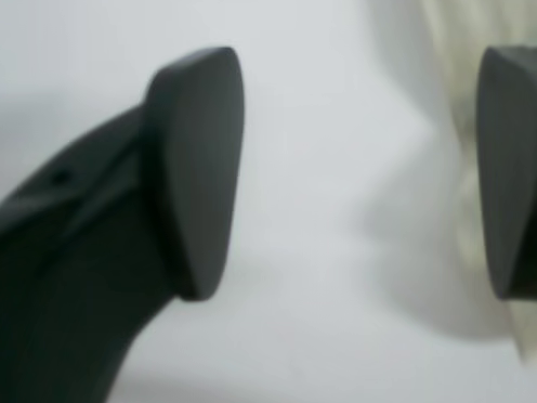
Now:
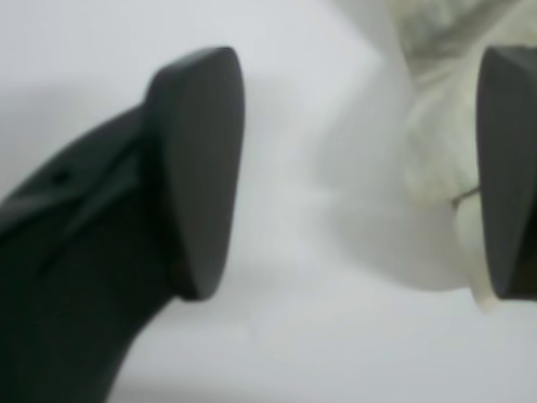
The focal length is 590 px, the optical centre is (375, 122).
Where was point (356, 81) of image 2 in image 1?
[414, 153]
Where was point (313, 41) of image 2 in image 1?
[376, 116]
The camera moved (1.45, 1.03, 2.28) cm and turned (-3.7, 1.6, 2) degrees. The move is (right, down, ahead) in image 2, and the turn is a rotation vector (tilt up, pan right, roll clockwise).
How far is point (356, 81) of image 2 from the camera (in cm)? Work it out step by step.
Match in image 1: (414, 153)
Lens distortion: small
Without the rotation = (414, 153) rotated by (3.7, -1.6, -2) degrees = (398, 114)
Disparity in x = 398 − 356 = 42 px
Pixels from centre = 398 − 375 = 23 px
Depth = (focal length × move right − pixels from centre × move ahead) / disparity = (590 × 1.45 − 23 × 2.28) / 42 = (855.5 − 52.44) / 42 = 803.06 / 42 = 19.1 cm
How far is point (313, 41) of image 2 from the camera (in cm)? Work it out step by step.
Match in image 1: (376, 116)
Lens distortion: small
Without the rotation = (376, 116) rotated by (3.7, -1.6, -2) degrees = (359, 78)
Disparity in x = 359 − 313 = 46 px
Pixels from centre = 359 − 375 = -16 px
Depth = (focal length × move right − pixels from centre × move ahead) / disparity = (590 × 1.45 − (-16) × 2.28) / 46 = (855.5 − (-36.48)) / 46 = 891.98 / 46 = 19.4 cm
